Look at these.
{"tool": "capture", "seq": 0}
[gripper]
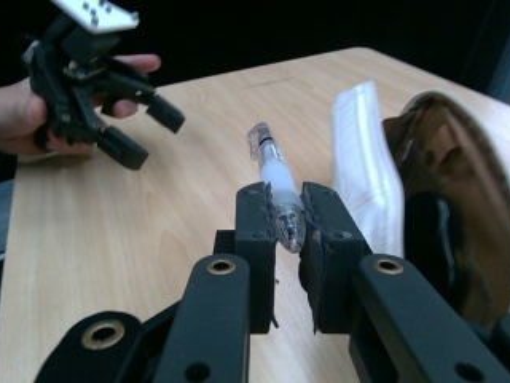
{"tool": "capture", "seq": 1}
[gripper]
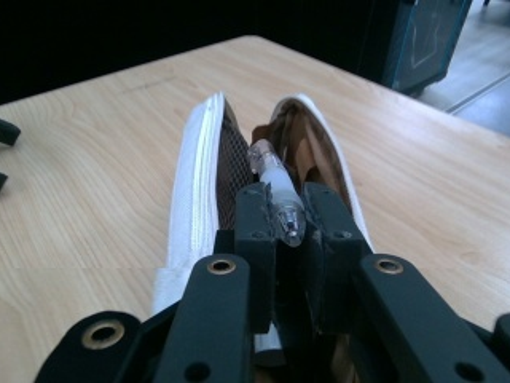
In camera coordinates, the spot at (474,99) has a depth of 1.74 m.
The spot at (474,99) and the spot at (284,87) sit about 1.70 m from each other.
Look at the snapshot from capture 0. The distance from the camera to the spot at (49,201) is 0.34 m.
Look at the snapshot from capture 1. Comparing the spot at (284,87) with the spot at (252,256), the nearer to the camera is the spot at (252,256).
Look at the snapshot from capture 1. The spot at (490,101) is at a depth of 1.73 m.
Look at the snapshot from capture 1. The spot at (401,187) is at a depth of 0.32 m.
